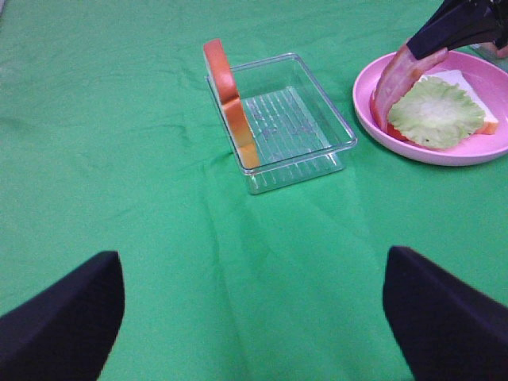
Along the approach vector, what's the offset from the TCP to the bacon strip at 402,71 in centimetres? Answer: 33.7 cm
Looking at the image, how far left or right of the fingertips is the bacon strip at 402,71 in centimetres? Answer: 16.9 cm to the right
